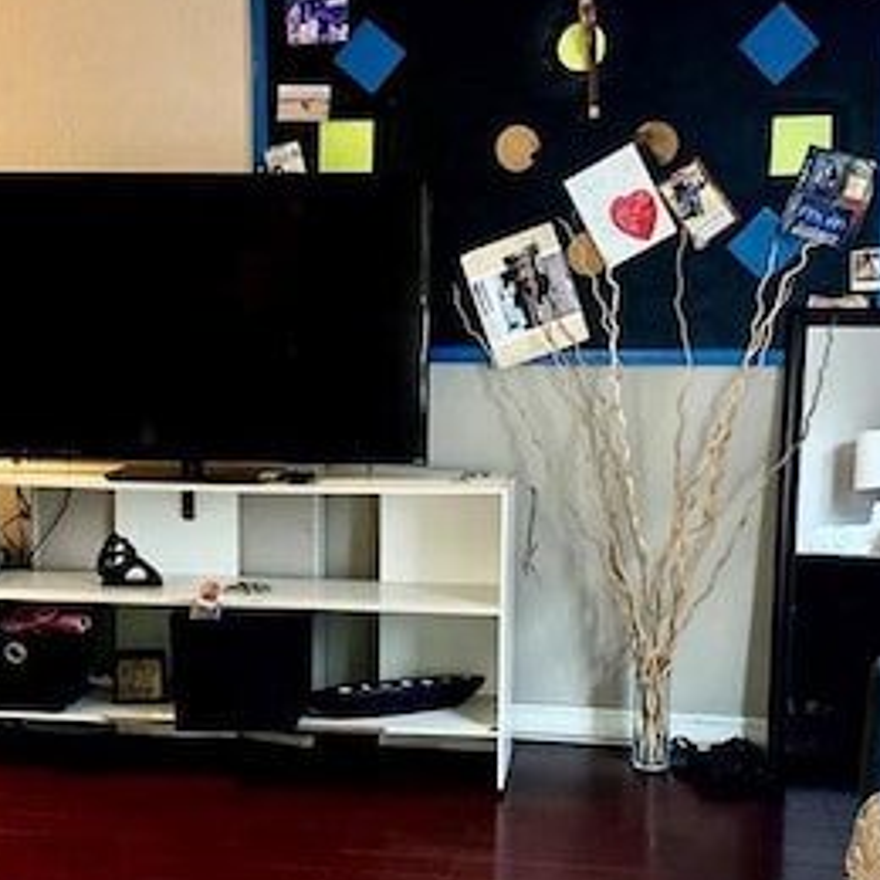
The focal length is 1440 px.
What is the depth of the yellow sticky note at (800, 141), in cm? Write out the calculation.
Endpoints: (768, 144), (834, 144)
Physical size ≈ 17.2 cm
Size in the image = 834 − 768 = 66 px
Depth = focal length × physical size / size in the image = 1440 × 17.2 / 66 = 375.3 cm
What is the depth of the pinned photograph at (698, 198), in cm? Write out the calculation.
Endpoints: (674, 169), (720, 237)
Physical size ≈ 21.9 cm
Size in the image = √((720 − 674)² + (237 − 169)²) = 82 px
Depth = focal length × physical size / size in the image = 1440 × 21.9 / 82 = 384.6 cm
